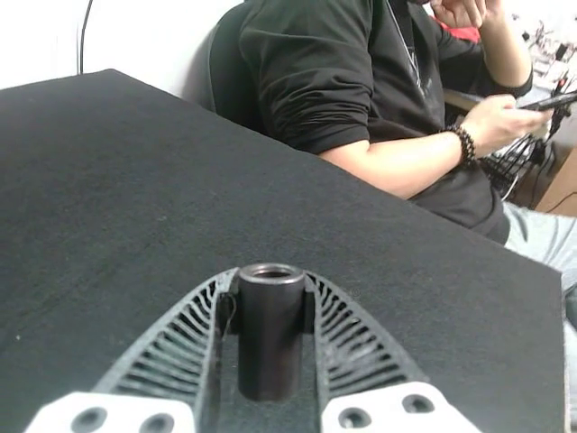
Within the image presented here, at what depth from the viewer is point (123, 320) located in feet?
0.794

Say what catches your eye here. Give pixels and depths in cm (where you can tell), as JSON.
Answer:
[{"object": "white wall", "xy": [145, 37], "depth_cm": 64.9}, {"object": "thin dark cable", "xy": [82, 43]}, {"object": "black sleeve", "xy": [271, 343], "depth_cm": 12.3}]

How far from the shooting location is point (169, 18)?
2.213ft

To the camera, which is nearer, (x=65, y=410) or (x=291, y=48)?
(x=65, y=410)

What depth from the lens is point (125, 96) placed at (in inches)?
19.05

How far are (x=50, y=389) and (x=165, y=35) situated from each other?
0.621 meters

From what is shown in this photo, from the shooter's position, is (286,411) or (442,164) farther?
(442,164)

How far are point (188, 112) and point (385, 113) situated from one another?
300 millimetres

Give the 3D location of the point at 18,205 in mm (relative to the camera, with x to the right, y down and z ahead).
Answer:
(-208, -9, 302)

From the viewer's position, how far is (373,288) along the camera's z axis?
298 mm

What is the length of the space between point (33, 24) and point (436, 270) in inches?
22.38

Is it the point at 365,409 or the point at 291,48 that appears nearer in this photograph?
the point at 365,409

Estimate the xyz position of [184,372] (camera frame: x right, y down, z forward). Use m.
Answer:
(-0.025, 0.034, 0.089)

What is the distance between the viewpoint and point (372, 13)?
575 millimetres

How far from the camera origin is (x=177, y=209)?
0.334 metres

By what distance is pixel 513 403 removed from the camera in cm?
24.5

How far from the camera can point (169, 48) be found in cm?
69.0

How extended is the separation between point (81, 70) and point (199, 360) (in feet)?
1.986
